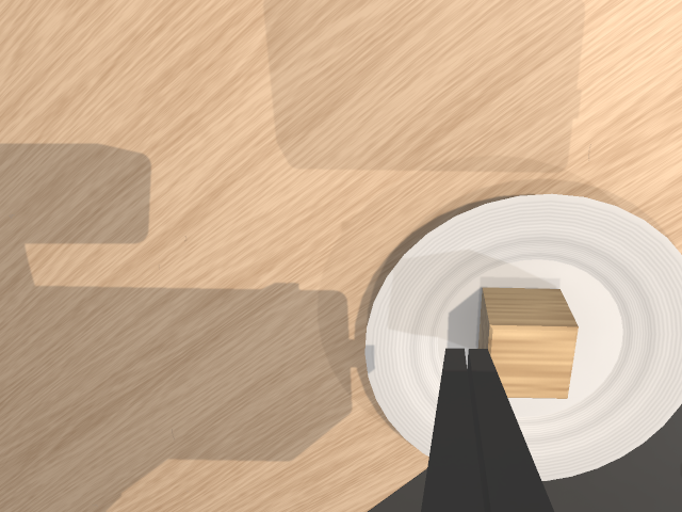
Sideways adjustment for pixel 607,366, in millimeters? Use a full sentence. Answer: The arm's lateral step to align the jaws with pixel 607,366 is 92 mm right.
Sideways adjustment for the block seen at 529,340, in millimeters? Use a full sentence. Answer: The arm's lateral step to align the jaws with the block seen at 529,340 is 38 mm right.
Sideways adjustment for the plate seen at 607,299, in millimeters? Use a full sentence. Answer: The arm's lateral step to align the jaws with the plate seen at 607,299 is 86 mm right.
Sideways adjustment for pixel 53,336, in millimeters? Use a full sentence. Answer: The arm's lateral step to align the jaws with pixel 53,336 is 221 mm left.
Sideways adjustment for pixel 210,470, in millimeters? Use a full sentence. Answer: The arm's lateral step to align the jaws with pixel 210,470 is 147 mm left.
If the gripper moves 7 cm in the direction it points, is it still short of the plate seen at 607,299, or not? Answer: yes
